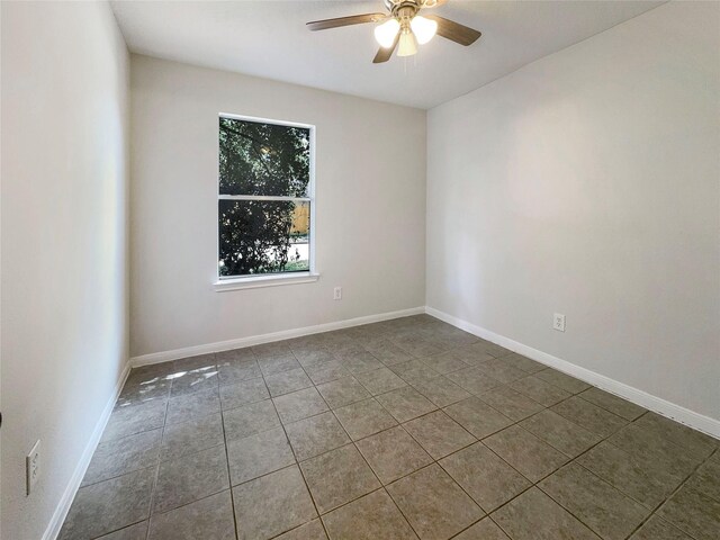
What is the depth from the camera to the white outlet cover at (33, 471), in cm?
110.5
